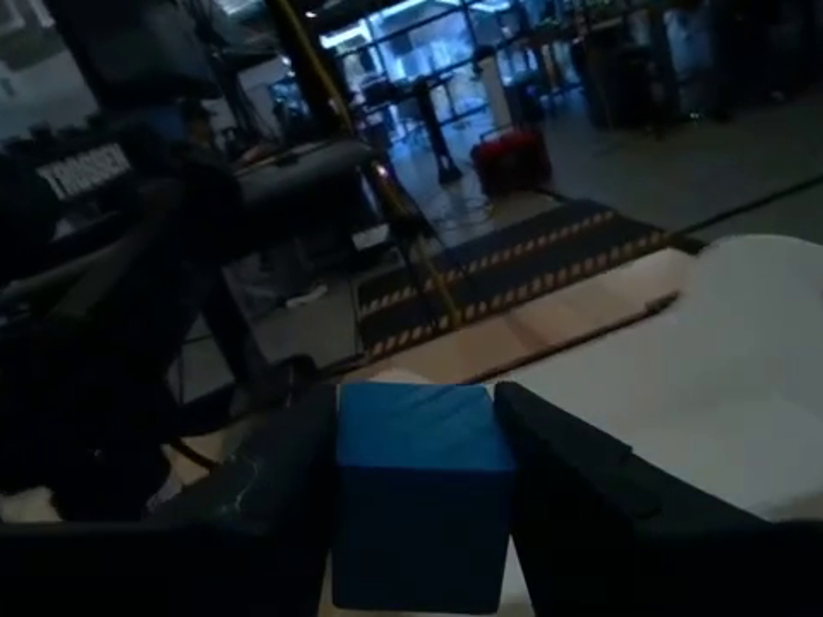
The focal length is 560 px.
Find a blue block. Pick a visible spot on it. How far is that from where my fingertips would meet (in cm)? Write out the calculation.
Where the fingertips would meet: pixel (420, 406), depth: about 10.9 cm
Blue block: pixel (426, 465), depth: about 8.4 cm
Ahead = object depth - fingertip depth = 8.4 - 10.9 = -2.5 cm
Right of the fingertips: about -0.1 cm
Down from the fingertips: about 0.5 cm
Straight-line distance = sqrt(ahead^2 + right^2 + down^2) = sqrt((-2.5)^2 + (-0.1)^2 + 0.5^2) = 2.6 cm
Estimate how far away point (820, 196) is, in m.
2.127
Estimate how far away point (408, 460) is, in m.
0.085
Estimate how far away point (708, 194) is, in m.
2.432
